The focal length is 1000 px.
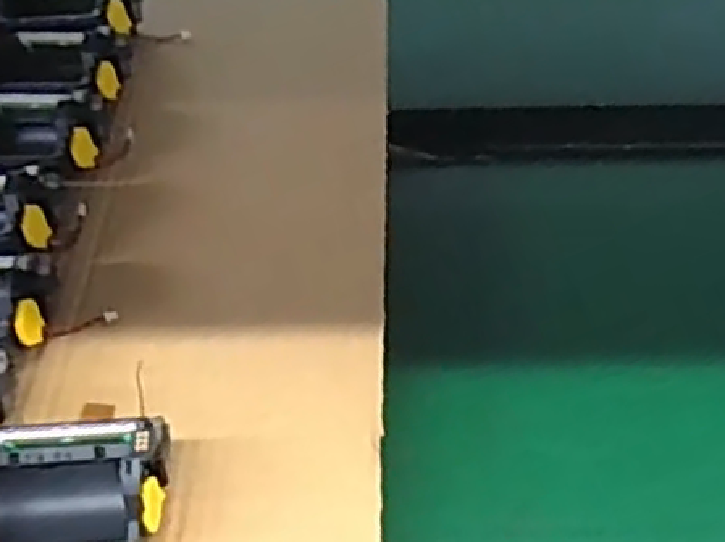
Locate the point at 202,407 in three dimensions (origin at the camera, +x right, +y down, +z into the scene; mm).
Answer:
(-67, 57, 423)

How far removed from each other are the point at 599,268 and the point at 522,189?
0.233 feet

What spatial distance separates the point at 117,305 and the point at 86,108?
0.353 ft

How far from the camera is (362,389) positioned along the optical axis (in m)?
0.430

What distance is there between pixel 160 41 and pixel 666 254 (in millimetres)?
341

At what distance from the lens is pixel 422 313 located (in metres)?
0.613

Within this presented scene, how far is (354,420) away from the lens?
41.9 cm

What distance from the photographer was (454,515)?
17.96 inches

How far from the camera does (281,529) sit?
1.268 ft

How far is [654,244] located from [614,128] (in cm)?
7.9

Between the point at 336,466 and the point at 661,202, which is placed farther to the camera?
the point at 661,202

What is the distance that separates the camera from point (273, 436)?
1.358 ft

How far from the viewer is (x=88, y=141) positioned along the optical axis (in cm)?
50.5

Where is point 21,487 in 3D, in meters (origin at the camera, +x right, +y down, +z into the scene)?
(-0.132, 0.084, 0.393)

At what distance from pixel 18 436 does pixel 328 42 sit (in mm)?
308

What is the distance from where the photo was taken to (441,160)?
61.7 centimetres

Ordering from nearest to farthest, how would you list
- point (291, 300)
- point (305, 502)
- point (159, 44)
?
point (305, 502) < point (291, 300) < point (159, 44)

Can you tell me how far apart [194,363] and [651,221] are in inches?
12.99

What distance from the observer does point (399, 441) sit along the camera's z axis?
0.467m

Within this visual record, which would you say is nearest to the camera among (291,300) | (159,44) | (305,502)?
(305,502)

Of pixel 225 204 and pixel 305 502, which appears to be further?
pixel 225 204

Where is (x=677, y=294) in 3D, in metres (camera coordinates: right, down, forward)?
(0.201, 0.015, 0.632)
